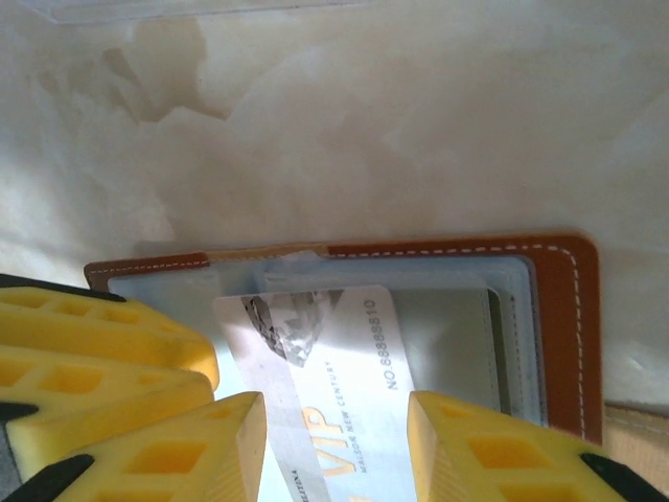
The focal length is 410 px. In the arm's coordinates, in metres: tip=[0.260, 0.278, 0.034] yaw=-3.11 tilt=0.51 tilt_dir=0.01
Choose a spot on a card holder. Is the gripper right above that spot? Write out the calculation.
Card holder: at (559, 314)
Going straight down, the gripper lands at: (365, 371)
Gap right in the picture ≈ 0.039 m
Gap up in the picture ≈ 0.025 m
Picture right, in the arm's axes = (cos(yaw), sin(yaw)) = (cos(-3.11), sin(-3.11)) = (-1.000, -0.032)
Picture up, in the arm's axes = (-sin(yaw), cos(yaw)) = (0.032, -1.000)
Move = gap right × picture right + gap up × picture up = 0.039 × (-1.000, -0.032) + 0.025 × (0.032, -1.000) = (-0.038, -0.026) m
New position = tip + move = (0.260, 0.278) + (-0.038, -0.026) = (0.222, 0.252) m
Length of the move = √((-0.038)² + (-0.026)²) = 0.046 m
Lined up (within 0.02 m)? 0.046 ≥ 0.02, so no
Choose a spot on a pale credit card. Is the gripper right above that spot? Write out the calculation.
Pale credit card: at (319, 335)
Going straight down, the gripper lands at: (365, 371)
Gap right in the picture ≈ -0.013 m
Gap up in the picture ≈ 0.007 m
Picture right, in the arm's axes = (cos(yaw), sin(yaw)) = (cos(-3.11), sin(-3.11)) = (-1.000, -0.032)
Picture up, in the arm's axes = (-sin(yaw), cos(yaw)) = (0.032, -1.000)
Move = gap right × picture right + gap up × picture up = -0.013 × (-1.000, -0.032) + 0.007 × (0.032, -1.000) = (0.013, -0.007) m
New position = tip + move = (0.260, 0.278) + (0.013, -0.007) = (0.273, 0.271) m
Length of the move = √(0.013² + (-0.007)²) = 0.015 m
Lined up (within 0.02 m)? 0.015 < 0.02, so yes
